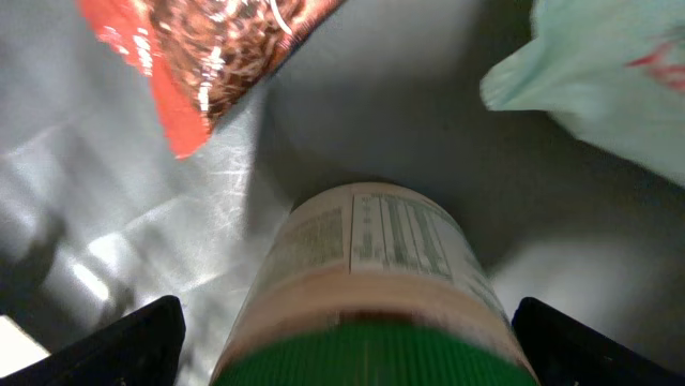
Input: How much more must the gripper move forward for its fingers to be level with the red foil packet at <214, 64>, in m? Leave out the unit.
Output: 0.017
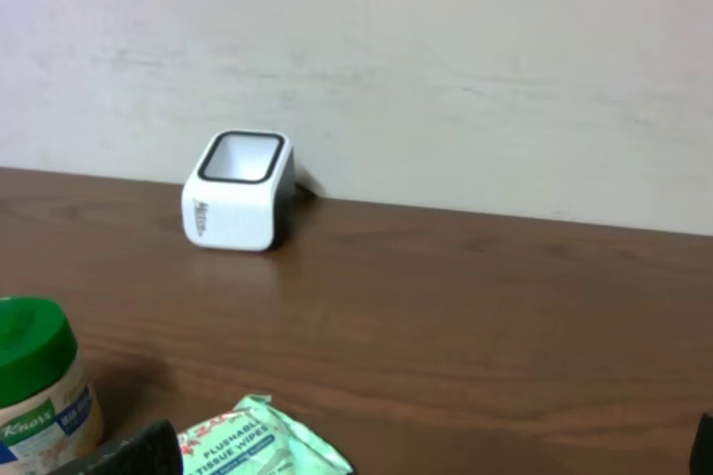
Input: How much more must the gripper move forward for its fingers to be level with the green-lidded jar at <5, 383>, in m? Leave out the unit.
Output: 0.112
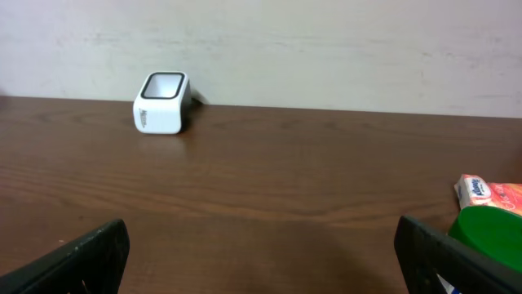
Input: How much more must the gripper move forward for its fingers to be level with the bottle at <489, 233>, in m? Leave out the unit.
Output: 0.088
